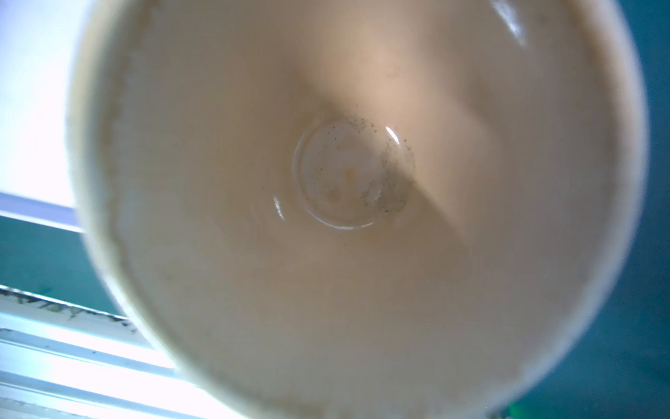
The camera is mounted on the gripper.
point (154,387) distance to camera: 16 centimetres
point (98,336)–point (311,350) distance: 18 centimetres
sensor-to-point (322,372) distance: 6 centimetres
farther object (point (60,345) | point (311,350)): Point (60,345)
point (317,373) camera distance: 6 centimetres
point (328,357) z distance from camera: 7 centimetres
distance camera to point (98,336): 16 centimetres
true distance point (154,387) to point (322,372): 17 centimetres
